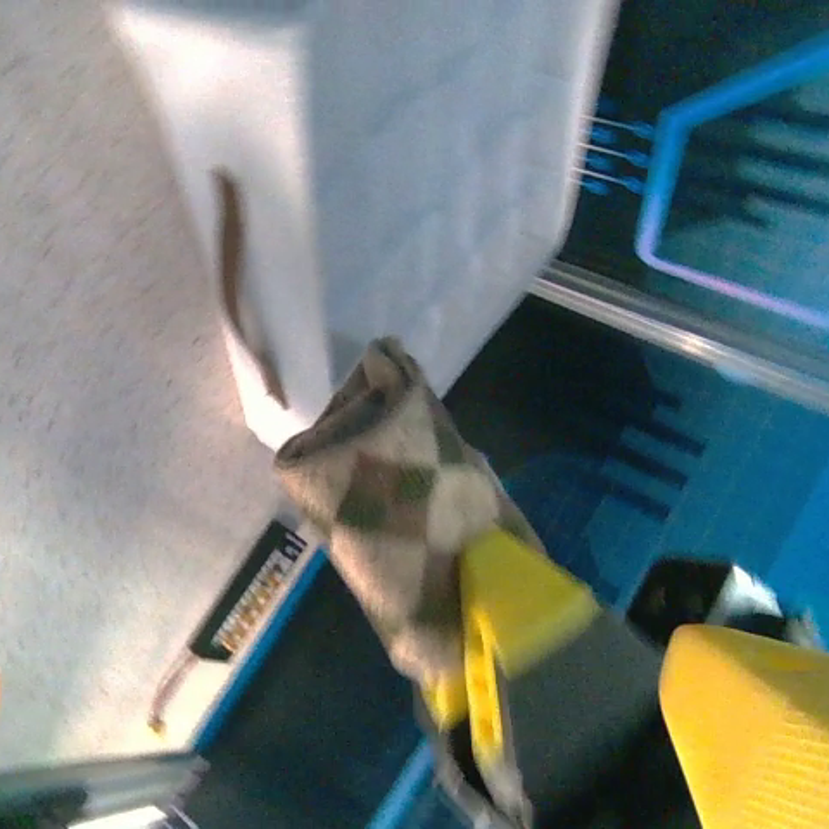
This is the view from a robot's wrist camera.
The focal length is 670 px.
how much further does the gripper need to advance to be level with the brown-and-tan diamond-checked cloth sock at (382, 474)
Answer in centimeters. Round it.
9 centimeters

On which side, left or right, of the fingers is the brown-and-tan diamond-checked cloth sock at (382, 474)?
right

